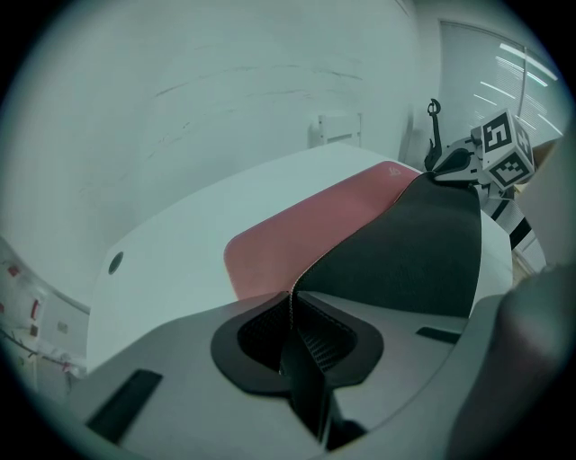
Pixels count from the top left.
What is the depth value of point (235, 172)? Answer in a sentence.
The depth is 48.2 cm.
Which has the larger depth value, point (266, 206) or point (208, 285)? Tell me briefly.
Farther: point (266, 206)
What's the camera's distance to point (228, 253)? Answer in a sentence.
It's about 16.4 cm away.
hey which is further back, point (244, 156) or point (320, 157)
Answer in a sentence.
The farther one is point (244, 156).
